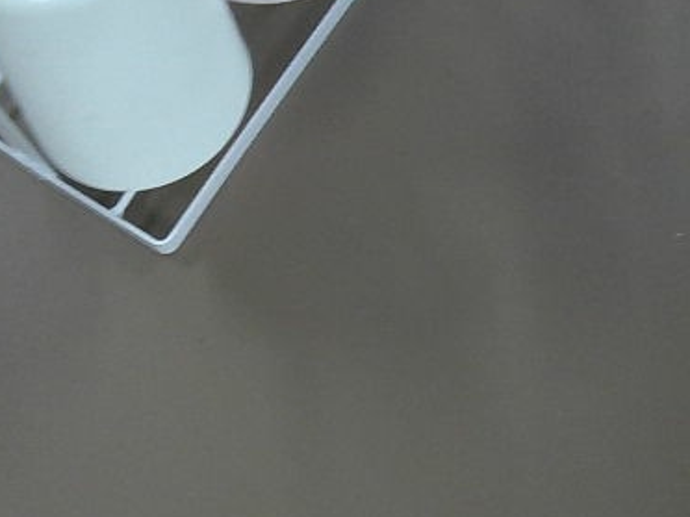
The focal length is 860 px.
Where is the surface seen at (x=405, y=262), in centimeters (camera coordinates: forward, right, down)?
(35.9, 2.5, 0.2)

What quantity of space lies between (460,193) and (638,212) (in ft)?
0.247

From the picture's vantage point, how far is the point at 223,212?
36.4cm

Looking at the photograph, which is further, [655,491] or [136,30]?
[655,491]

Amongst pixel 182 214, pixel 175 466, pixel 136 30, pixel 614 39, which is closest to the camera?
pixel 136 30

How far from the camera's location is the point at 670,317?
1.164 ft

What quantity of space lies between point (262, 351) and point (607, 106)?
0.600 feet

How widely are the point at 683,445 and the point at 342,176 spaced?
176 mm

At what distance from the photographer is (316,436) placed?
339 mm

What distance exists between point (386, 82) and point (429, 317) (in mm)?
106

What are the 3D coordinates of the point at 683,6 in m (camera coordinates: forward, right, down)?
(0.395, 0.151, -0.113)

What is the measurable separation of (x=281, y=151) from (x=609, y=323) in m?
0.155

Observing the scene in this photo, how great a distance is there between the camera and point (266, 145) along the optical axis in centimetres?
37.2

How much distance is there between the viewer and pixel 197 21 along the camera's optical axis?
0.855 ft

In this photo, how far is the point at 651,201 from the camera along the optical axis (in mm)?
369

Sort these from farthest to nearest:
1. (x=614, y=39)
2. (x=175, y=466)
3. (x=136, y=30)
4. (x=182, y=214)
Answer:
(x=614, y=39) → (x=182, y=214) → (x=175, y=466) → (x=136, y=30)

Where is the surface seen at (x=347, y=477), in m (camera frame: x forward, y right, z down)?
(0.334, 0.001, 0.086)

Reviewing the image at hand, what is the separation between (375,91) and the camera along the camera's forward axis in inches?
14.97

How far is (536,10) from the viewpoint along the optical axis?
0.393 m

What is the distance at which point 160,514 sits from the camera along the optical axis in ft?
1.080

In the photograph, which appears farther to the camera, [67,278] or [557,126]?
[557,126]

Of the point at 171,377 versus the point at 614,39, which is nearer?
the point at 171,377

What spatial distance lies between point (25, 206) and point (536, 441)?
0.760ft
